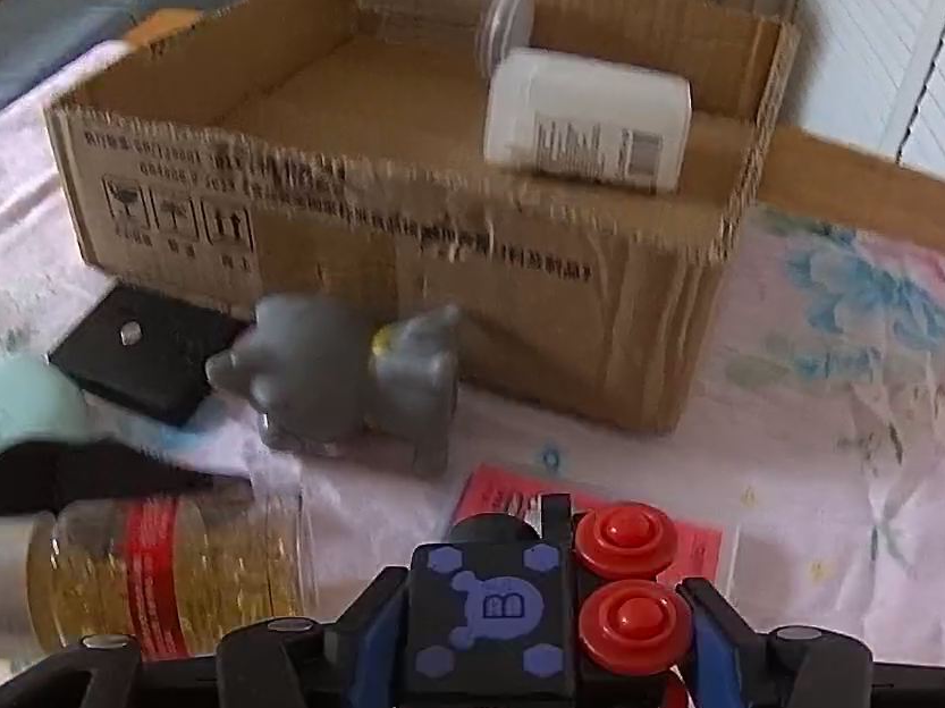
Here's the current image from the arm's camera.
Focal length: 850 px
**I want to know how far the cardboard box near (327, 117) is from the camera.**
Estimated at 381 millimeters.

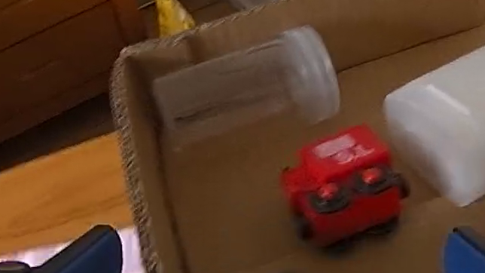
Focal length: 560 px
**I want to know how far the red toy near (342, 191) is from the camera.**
Estimated at 236 millimeters.

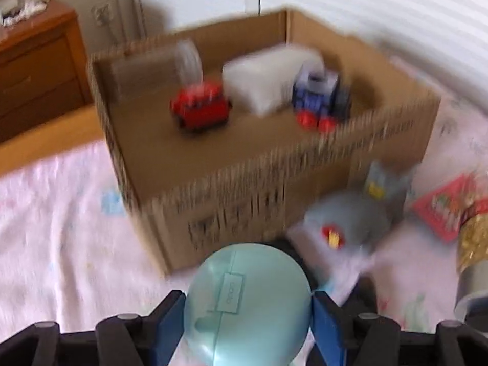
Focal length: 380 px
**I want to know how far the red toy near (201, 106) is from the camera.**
Estimated at 323 millimeters.

